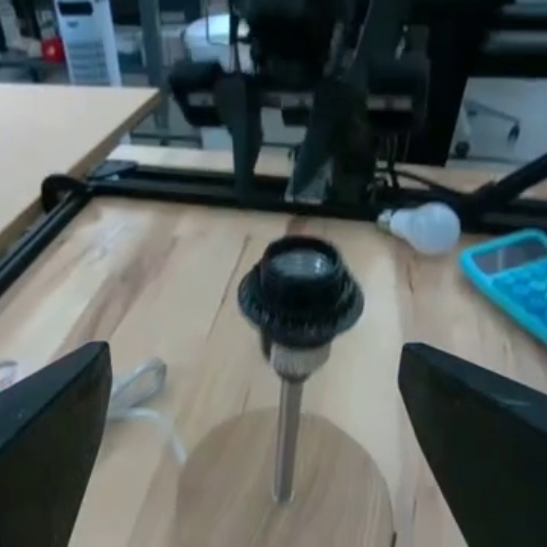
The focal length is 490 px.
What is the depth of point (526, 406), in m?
0.074
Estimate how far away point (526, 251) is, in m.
0.534
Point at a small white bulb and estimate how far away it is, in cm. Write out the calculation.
Location: (421, 227)
Edges: (415, 206), (423, 253)
Size in pixels = sqrt((423 - 415)**2 + (253 - 206)**2) = 48 px
Physical size ~ 5.8 cm
Distance = focal length * physical size / size in pixels = 490 * 5.8 / 48 = 59.2 cm
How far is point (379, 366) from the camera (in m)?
0.447
